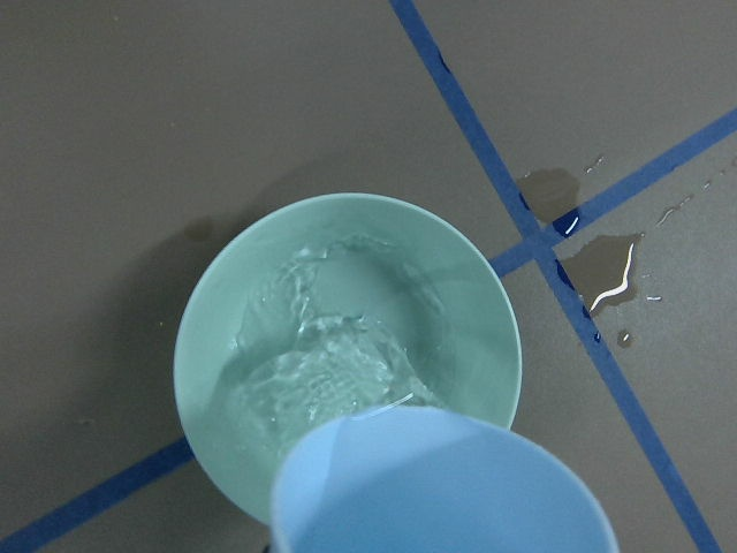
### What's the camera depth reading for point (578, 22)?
roughly 25.8 cm

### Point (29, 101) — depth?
roughly 21.4 cm

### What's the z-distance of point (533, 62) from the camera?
roughly 25.2 cm

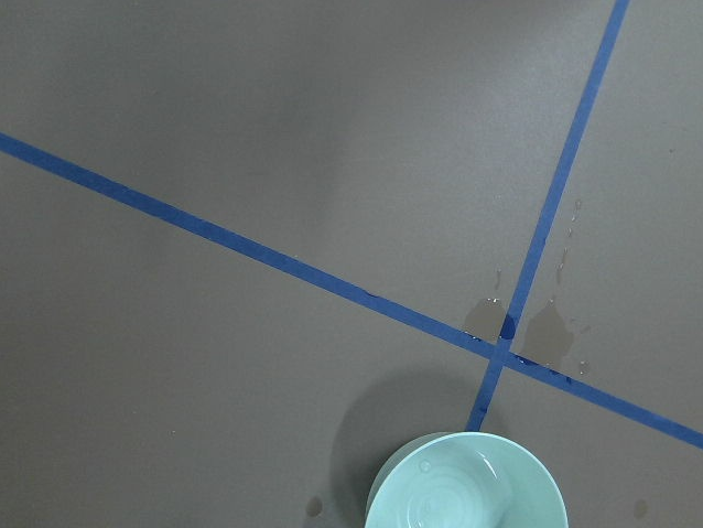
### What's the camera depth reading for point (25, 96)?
roughly 30.1 cm

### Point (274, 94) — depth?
roughly 32.5 cm

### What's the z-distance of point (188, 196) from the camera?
roughly 31.2 cm

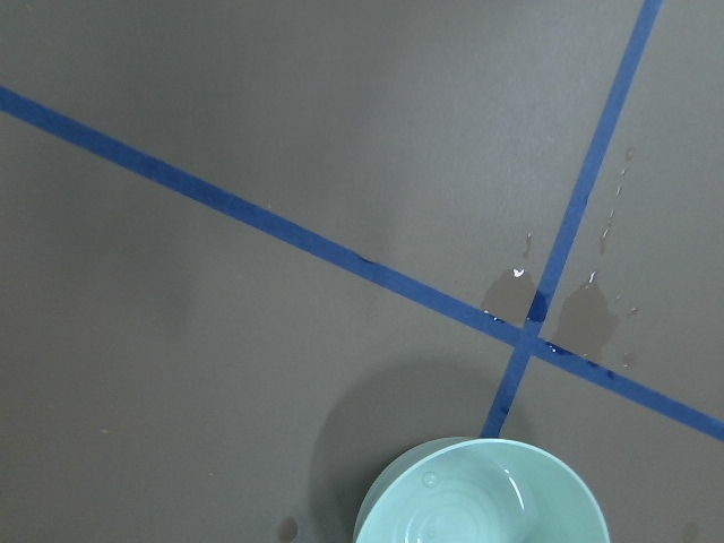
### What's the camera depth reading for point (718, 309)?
roughly 29.3 cm

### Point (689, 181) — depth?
roughly 29.2 cm

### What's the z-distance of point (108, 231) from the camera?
roughly 23.8 cm

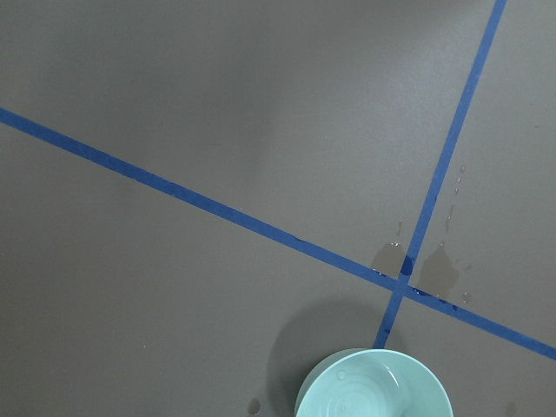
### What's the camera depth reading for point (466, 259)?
roughly 34.8 cm

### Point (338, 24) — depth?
roughly 34.4 cm

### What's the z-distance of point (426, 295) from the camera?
roughly 34.0 cm

